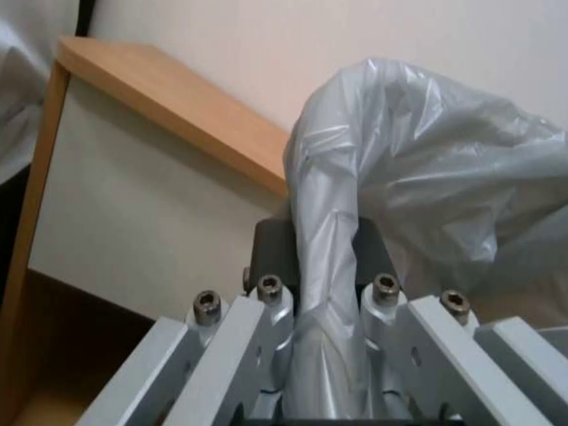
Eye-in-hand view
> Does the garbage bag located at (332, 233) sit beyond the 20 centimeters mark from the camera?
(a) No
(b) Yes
a
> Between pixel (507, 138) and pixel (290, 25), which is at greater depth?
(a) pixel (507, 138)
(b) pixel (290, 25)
b
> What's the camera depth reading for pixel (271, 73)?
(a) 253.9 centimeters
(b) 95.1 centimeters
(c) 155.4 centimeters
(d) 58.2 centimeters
d
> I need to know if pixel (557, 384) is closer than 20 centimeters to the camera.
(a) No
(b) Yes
b
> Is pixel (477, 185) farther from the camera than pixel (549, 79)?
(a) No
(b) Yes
a
